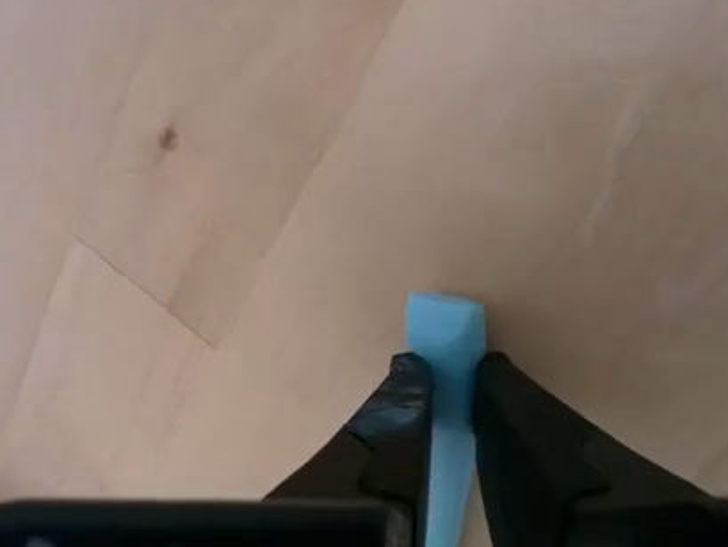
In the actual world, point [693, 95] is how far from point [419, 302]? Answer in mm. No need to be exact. 58
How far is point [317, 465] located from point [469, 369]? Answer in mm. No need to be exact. 49
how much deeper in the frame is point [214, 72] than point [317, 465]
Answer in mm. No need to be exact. 56
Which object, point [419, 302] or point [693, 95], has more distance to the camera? point [419, 302]
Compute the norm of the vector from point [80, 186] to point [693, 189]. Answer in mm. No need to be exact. 131
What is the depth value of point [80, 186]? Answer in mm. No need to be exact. 141
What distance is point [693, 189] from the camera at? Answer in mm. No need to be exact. 92
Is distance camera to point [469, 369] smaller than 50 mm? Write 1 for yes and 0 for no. 0
